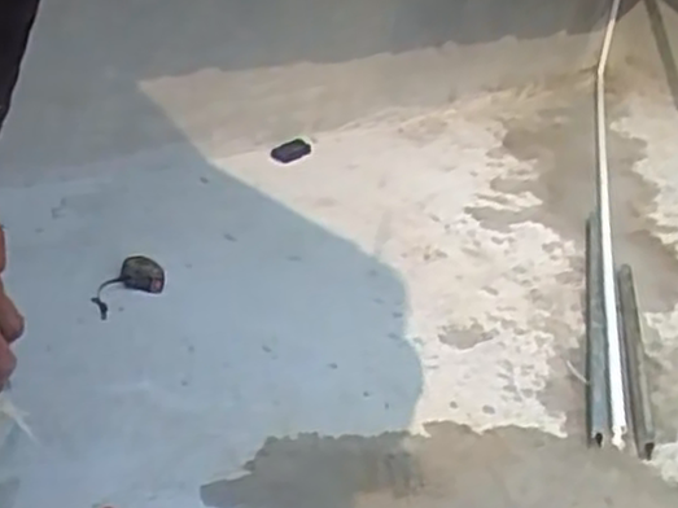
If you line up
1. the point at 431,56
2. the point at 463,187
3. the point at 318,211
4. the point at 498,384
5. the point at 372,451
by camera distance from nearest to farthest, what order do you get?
the point at 372,451, the point at 498,384, the point at 318,211, the point at 463,187, the point at 431,56

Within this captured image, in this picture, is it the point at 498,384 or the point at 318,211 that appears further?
the point at 318,211

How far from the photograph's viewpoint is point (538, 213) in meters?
2.084

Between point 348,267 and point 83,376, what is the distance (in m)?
0.600

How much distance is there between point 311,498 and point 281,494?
0.040m

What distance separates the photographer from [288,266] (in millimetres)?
1731

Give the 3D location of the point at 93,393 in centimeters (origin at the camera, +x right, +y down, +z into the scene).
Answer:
(-35.2, 20.0, 130.9)

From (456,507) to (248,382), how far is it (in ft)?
1.237

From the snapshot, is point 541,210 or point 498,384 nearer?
point 498,384

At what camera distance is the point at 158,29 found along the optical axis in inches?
75.13

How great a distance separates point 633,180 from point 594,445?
3.721 ft

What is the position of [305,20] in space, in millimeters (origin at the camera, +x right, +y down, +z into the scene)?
(-76, -531, 2054)

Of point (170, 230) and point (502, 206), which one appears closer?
point (170, 230)

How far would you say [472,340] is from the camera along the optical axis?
159.3 cm

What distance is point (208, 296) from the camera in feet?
5.230

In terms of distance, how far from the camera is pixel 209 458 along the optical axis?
1235 millimetres

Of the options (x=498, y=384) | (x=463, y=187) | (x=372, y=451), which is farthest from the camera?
(x=463, y=187)

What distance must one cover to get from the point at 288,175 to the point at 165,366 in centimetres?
79.4

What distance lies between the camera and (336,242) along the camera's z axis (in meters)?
1.832

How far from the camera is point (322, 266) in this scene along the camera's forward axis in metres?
1.747

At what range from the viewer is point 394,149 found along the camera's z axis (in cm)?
230.8

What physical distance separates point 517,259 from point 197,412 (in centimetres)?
83.0

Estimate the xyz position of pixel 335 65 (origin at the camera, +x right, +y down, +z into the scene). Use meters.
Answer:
(-0.009, -0.459, 2.199)
